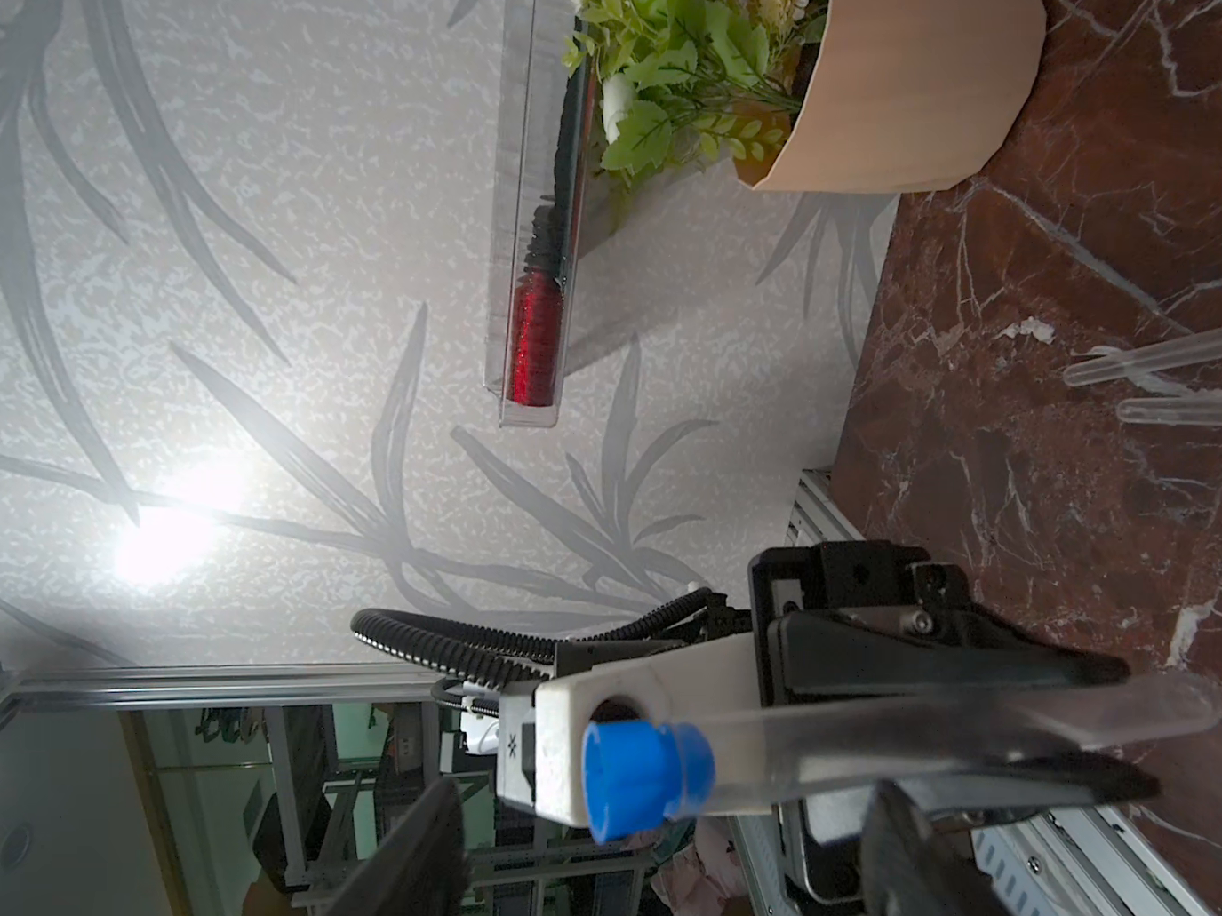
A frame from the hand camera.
What's the overall length of the blue stopper? about 2.2cm
Say the depth of the blue stopper. about 9.7cm
